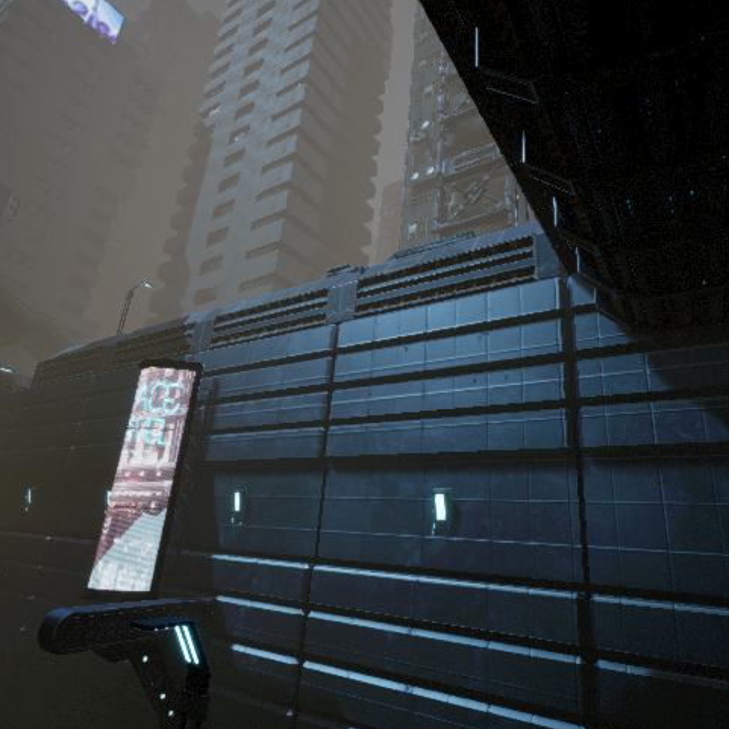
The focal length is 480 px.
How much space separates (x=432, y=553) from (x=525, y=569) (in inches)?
75.0

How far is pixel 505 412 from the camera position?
9583mm

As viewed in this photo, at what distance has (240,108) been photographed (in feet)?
169

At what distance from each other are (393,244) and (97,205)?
39.4m

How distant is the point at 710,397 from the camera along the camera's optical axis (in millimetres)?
7542

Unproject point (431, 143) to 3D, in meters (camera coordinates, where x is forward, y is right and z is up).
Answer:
(33.64, 4.76, 15.55)

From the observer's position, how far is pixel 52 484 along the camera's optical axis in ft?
64.0

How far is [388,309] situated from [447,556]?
6203 mm

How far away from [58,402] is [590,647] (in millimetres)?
21529

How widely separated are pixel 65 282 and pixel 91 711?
5329cm

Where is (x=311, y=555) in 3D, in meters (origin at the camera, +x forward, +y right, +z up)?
(11.48, -1.19, -4.44)

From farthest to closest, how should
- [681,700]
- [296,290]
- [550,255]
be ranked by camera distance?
[296,290]
[550,255]
[681,700]

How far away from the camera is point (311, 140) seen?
45.6 m

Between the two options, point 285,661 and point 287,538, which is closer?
point 285,661

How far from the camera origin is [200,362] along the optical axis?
16.1 m

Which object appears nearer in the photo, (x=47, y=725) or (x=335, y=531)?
(x=335, y=531)

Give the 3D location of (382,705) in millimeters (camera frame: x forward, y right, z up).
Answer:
(9190, 372, -6418)

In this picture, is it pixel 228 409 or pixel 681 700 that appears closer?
pixel 681 700

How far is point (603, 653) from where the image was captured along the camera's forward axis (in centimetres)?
741

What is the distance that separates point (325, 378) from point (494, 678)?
24.6 ft

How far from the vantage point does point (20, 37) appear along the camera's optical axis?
57.0m

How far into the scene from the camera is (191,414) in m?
14.8

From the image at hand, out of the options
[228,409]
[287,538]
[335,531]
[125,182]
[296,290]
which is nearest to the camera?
[335,531]
